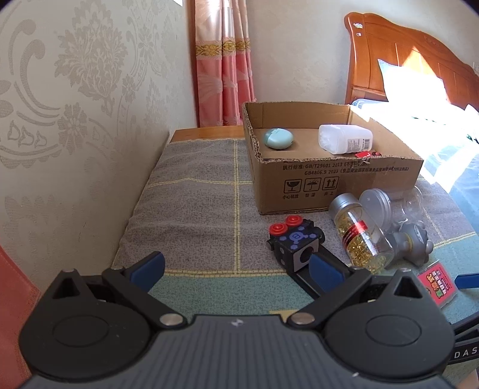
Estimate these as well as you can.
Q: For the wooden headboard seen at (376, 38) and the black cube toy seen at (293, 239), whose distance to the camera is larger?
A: the wooden headboard
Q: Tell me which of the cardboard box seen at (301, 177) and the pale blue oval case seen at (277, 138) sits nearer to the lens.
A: the cardboard box
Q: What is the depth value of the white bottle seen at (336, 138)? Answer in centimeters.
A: 32.8 centimeters
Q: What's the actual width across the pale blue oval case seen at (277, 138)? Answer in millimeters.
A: 52 millimeters
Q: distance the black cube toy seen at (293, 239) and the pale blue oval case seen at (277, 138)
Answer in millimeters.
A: 215 millimeters
